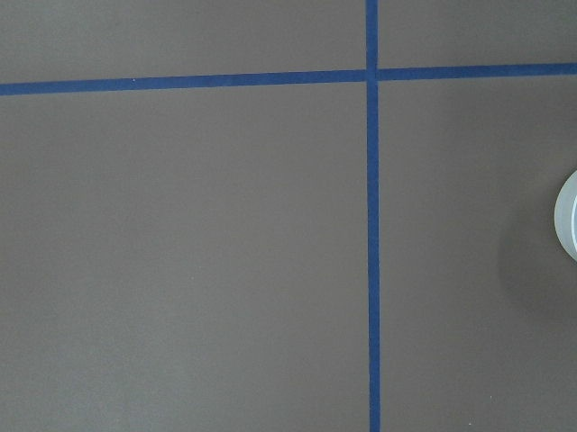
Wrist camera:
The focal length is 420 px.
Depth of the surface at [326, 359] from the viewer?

About 39.3 cm from the camera.

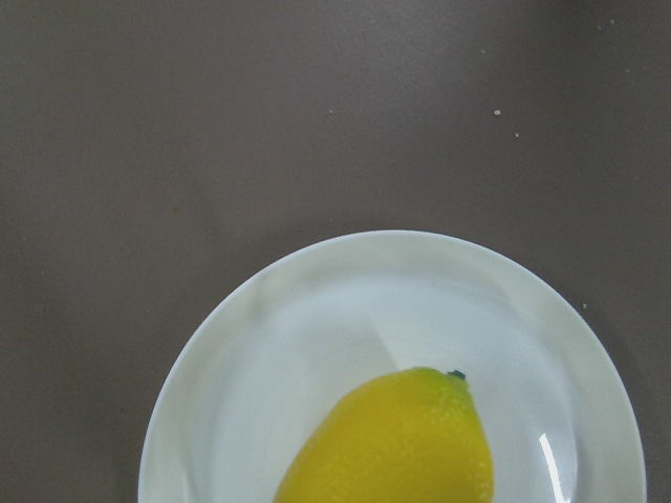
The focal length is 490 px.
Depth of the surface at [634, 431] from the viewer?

About 19.5 cm from the camera.

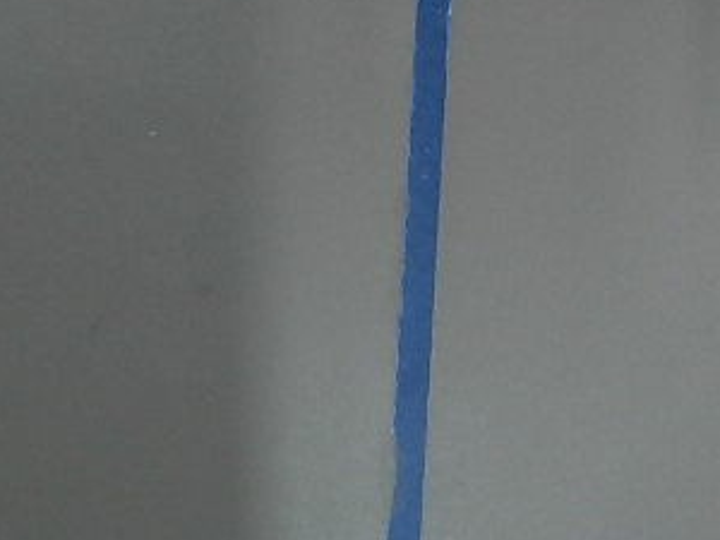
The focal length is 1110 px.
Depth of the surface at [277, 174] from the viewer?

About 32.4 cm from the camera.

